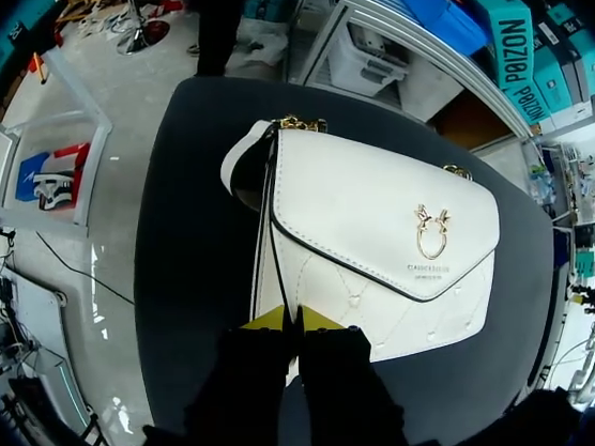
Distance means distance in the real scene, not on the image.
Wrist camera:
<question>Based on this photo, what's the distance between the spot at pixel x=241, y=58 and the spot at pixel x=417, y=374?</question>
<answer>137.6 centimeters</answer>
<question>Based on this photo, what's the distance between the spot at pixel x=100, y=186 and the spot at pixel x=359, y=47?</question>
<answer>126.9 centimeters</answer>
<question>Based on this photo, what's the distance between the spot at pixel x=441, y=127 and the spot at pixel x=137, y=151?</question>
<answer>171.0 centimeters</answer>
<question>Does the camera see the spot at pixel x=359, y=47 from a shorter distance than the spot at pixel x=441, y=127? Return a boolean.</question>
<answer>True</answer>
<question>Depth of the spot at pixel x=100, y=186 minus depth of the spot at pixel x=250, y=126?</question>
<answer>56.2 centimeters</answer>
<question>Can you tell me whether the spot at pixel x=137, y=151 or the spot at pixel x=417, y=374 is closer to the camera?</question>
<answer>The spot at pixel x=417, y=374</answer>
